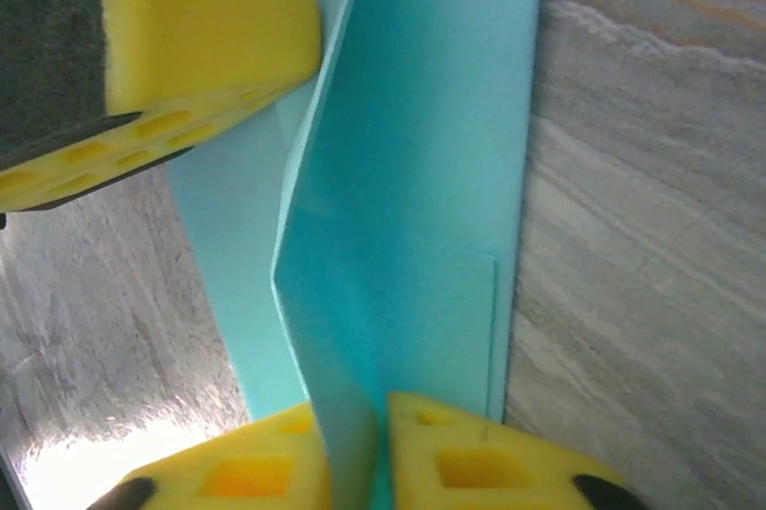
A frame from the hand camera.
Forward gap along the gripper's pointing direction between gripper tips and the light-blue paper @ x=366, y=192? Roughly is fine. 2 centimetres
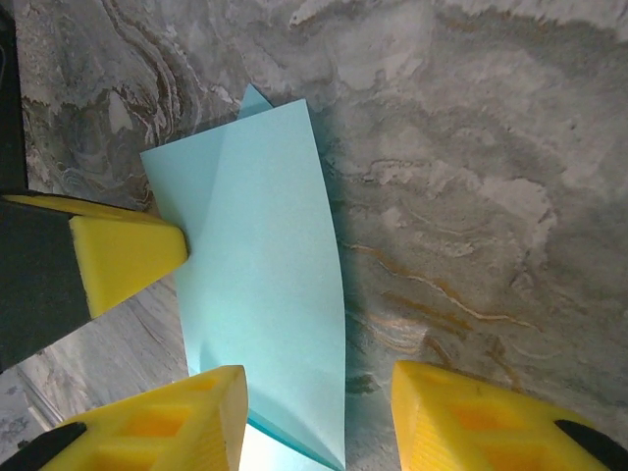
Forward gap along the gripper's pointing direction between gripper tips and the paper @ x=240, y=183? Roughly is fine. 5 centimetres
